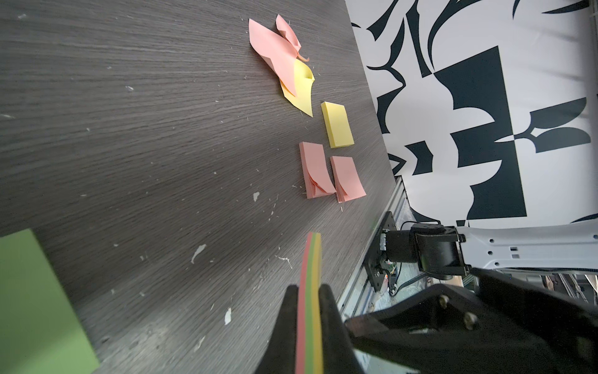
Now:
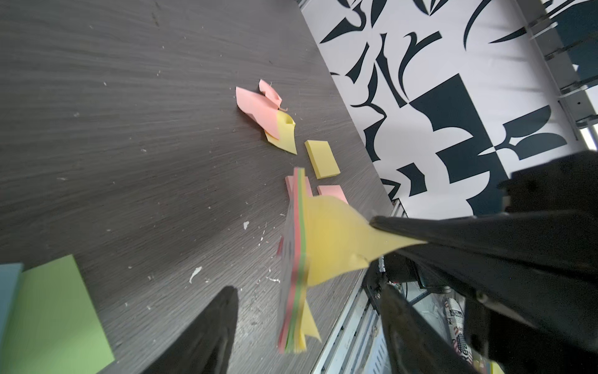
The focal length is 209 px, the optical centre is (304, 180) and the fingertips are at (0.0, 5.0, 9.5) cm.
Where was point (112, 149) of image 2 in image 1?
[84, 80]
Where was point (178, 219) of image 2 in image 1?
[178, 186]
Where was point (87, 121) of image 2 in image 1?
[41, 30]
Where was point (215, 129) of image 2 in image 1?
[223, 71]
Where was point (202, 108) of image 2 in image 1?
[208, 40]
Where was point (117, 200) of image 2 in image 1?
[95, 155]
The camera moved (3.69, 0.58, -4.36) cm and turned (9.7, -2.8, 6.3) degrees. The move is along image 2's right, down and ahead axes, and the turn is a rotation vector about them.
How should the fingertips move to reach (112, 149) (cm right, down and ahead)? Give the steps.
Match in image 1: (84, 80)
Lens distortion: small
Without the rotation = (84, 80) rotated by (-9.7, 2.8, -6.3) degrees = (108, 145)
Parallax in x = 108 - 112 = -4 px, too small to triangulate
Estimated depth ≈ 19.1 cm
Right of the camera ≈ -17.6 cm
Down from the camera ≈ -2.6 cm
Offset = (right, down, depth) - fingertips = (-17.6, -2.6, 19.1) - (0.0, 5.0, 9.5) = (-17.6, -7.6, 9.6) cm
Would the fingertips close on that exact spot? no
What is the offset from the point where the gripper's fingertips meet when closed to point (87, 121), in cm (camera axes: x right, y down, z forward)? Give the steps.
Match in image 1: (41, 30)
Lens distortion: small
Without the rotation = (41, 30) rotated by (-9.7, 2.8, -6.3) degrees = (75, 109)
Parallax in x = 75 - 87 = -12 px
Pixels from centre = 75 - 304 = -229 px
Depth = (focal length * move right - pixels from centre * move ahead) / parallax = (209 * 3.69 - (-229) * (-4.36)) / (-12) = (771.21 - 998.44) / (-12) = -227.23 / (-12) = 18.9 cm
Right of the camera ≈ -19.7 cm
Down from the camera ≈ -5.0 cm
Offset = (right, down, depth) - fingertips = (-19.7, -5.0, 18.9) - (0.0, 5.0, 9.5) = (-19.7, -10.0, 9.4) cm
Would the fingertips close on that exact spot? no
